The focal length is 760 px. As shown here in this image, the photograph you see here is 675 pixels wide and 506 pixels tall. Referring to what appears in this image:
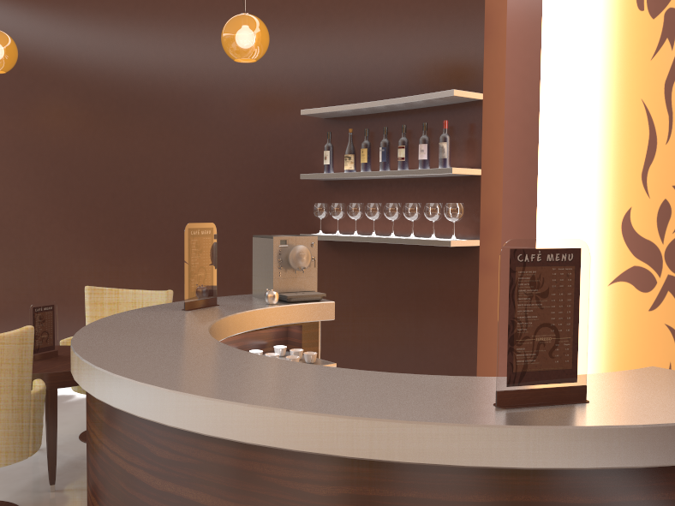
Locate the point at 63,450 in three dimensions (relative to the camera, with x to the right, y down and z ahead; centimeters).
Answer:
(-178, 129, 489)

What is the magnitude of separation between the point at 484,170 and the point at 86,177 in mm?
3676

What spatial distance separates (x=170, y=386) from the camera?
204cm

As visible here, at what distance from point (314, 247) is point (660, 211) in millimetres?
1995

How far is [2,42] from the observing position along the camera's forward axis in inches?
196

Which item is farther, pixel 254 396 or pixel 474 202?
pixel 474 202

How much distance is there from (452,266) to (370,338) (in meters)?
0.88

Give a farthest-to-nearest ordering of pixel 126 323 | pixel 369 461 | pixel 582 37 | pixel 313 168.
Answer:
pixel 313 168, pixel 582 37, pixel 126 323, pixel 369 461

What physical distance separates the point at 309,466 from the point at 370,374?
0.44m

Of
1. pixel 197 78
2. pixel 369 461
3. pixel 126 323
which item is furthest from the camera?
pixel 197 78

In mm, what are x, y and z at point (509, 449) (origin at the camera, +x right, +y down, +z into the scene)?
(386, 444, 1721)

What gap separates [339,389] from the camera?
80.0 inches

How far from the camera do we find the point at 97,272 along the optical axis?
6.59 meters

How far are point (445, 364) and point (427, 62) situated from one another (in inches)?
75.7

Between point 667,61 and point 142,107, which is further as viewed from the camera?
point 142,107

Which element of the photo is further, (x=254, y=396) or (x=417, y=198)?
(x=417, y=198)

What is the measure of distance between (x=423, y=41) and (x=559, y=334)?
3.34 metres

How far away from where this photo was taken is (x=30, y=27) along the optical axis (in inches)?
263

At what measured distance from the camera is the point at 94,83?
6.50 metres

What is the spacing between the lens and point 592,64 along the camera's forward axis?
4816mm

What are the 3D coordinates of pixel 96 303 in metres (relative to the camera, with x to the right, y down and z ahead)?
(-1.76, 0.37, 5.47)

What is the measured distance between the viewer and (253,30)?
4.55 meters

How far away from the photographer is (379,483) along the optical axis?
1.81m
